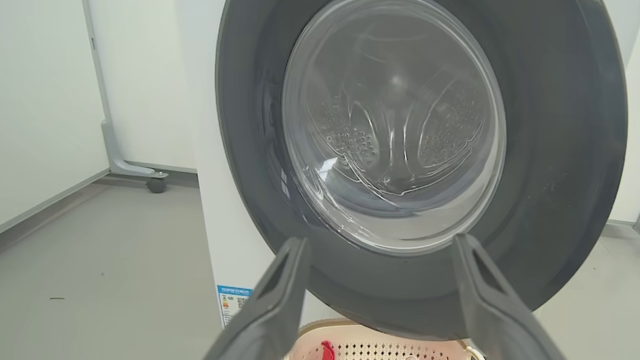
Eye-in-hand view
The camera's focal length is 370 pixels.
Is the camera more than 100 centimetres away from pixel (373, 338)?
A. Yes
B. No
B

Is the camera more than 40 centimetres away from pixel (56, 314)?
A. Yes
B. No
A

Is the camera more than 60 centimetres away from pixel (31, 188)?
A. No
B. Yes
B

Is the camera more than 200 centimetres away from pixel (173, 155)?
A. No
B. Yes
A

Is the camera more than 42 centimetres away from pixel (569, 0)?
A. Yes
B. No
B

